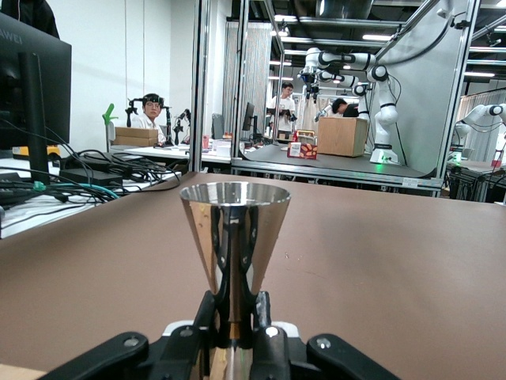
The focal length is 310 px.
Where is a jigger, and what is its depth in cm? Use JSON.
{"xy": [236, 218], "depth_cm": 10.7}
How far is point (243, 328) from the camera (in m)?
0.129
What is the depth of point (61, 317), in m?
0.305
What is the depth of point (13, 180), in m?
0.721
